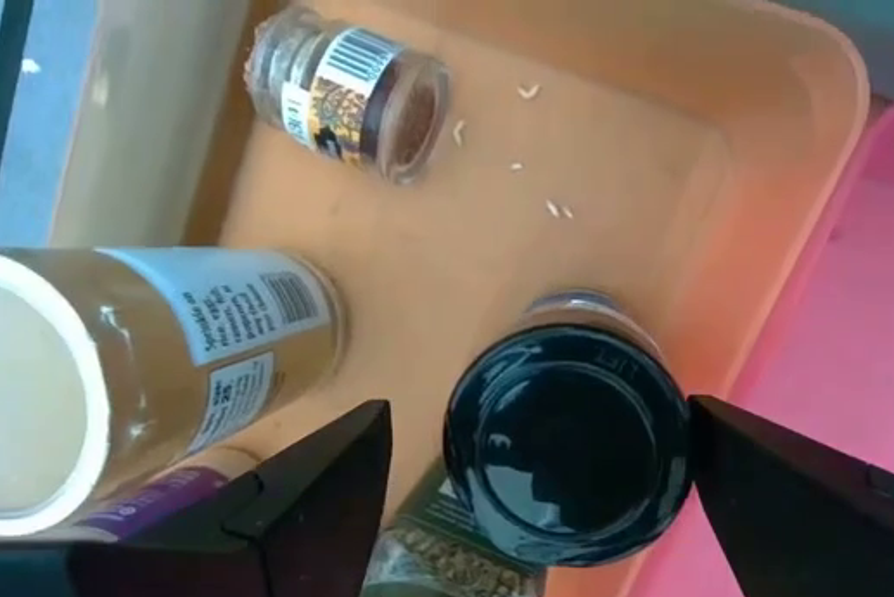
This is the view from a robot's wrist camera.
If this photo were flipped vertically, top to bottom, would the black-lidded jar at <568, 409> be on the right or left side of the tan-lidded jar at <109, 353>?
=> right
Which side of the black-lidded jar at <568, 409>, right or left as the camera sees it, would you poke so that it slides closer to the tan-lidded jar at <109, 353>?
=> right
